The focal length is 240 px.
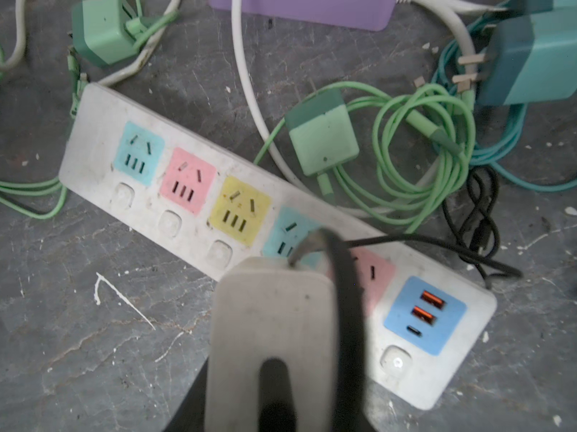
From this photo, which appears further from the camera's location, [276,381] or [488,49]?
[488,49]

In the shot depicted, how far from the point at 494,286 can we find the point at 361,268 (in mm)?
106

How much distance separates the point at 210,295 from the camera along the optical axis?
0.192 m

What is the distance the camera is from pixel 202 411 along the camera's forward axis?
0.197 feet

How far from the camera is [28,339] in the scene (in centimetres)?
19.7

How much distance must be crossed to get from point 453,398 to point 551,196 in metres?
0.150

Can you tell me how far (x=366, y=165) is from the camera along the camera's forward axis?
0.194 metres

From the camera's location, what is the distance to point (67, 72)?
21.7 cm

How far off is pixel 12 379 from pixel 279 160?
0.293m

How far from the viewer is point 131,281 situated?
0.196 metres

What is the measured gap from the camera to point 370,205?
192 millimetres

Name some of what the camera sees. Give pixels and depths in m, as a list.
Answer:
- long white power strip [105, 149]: 0.170 m

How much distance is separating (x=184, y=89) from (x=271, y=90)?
7.8 cm

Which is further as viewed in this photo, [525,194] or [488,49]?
[525,194]

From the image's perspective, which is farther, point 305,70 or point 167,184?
point 305,70

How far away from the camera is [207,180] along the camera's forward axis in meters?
0.162

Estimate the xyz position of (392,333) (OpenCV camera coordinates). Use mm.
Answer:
(63, 68, 153)

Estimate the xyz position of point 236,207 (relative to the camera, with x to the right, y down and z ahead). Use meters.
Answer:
(-0.036, -0.005, 0.161)
